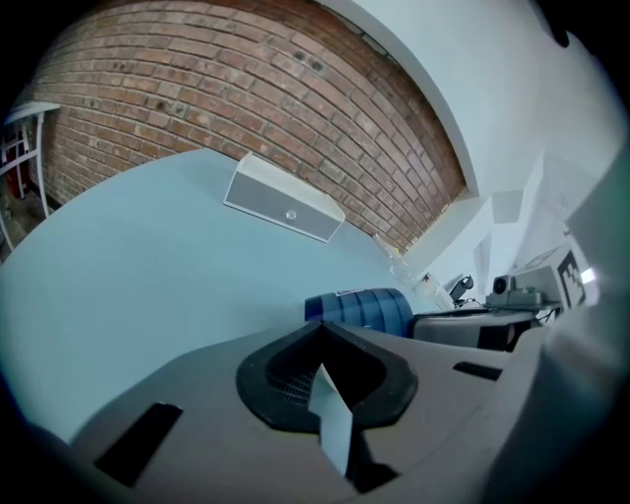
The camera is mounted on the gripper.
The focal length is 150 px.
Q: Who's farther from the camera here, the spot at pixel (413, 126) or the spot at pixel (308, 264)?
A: The spot at pixel (413, 126)
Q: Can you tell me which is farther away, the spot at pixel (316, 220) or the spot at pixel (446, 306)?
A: The spot at pixel (446, 306)
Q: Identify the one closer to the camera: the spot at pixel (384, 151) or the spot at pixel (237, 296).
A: The spot at pixel (237, 296)
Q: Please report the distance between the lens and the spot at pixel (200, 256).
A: 14.3 cm
